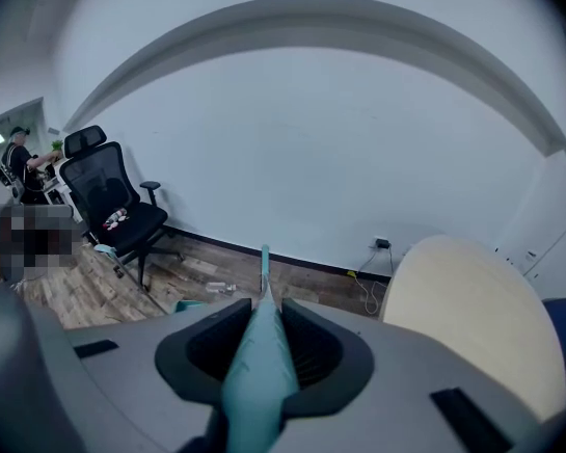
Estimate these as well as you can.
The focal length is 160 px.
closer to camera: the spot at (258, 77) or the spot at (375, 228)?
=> The spot at (258, 77)
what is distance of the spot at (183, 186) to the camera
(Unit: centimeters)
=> 102.0cm
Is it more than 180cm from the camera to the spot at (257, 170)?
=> No
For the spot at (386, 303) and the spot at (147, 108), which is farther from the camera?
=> The spot at (147, 108)
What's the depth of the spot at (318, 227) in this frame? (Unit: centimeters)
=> 95.2cm
